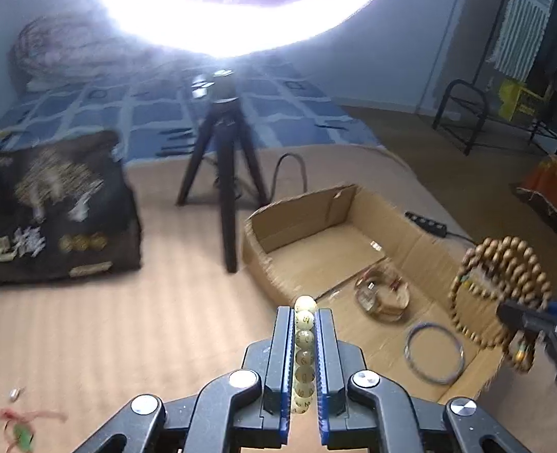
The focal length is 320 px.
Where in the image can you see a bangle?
[381,298]

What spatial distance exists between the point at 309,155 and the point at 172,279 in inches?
13.30

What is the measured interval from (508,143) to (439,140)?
95.3 centimetres

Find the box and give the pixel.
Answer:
(260, 242)

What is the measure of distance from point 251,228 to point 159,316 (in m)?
0.126

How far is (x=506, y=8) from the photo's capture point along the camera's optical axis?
3.506 feet

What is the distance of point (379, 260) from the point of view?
365 millimetres

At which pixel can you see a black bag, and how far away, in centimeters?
[39,216], 24.8 centimeters

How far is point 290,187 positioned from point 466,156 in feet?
5.042

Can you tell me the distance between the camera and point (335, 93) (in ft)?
5.570

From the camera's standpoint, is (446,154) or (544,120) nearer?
(446,154)

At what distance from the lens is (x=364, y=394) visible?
71mm

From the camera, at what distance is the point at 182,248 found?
1.145 feet

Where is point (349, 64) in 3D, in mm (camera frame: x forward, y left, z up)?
(1590, -387, 919)

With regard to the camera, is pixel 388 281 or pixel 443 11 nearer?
pixel 388 281

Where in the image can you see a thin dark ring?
(435,355)

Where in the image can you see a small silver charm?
(15,394)

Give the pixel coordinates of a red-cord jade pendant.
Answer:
[21,429]

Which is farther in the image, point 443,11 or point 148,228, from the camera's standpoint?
point 443,11

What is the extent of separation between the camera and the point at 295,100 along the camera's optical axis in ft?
2.605

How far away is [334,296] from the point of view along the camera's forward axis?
31.8 cm

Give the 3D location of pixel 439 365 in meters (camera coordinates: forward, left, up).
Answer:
(0.262, -0.158, -0.137)

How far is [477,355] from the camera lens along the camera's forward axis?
0.270 m
